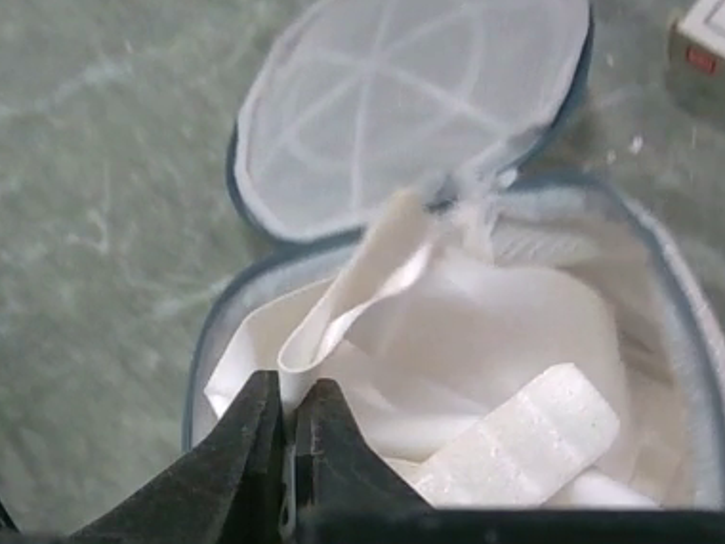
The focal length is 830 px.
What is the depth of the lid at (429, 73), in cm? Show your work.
True size: about 15.5 cm
Opposite edges: (232, 153), (591, 8)
Size in the image = sqrt((591 - 232)^2 + (153 - 8)^2) = 387 px
Distance = focal length * true size / size in the image = 830 * 15.5 / 387 = 33.2 cm
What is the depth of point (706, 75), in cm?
32.6
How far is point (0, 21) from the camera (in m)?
0.451
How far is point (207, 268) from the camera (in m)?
0.387
